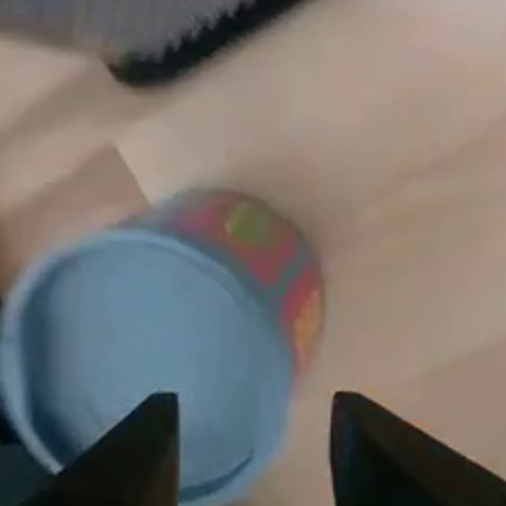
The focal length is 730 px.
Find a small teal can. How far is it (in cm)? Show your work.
Pixel: (169, 306)
Edge pixels: (17, 286), (293, 383)
Apparent span = sqrt((293 - 17)^2 + (383 - 286)^2) = 293 px
Physical span ≈ 5.9 cm
Distance from the camera = focal length * physical span / apparent span = 730 * 5.9 / 293 = 14.7 cm
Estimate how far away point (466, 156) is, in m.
0.17
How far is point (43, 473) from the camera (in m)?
0.20
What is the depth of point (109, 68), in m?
0.19
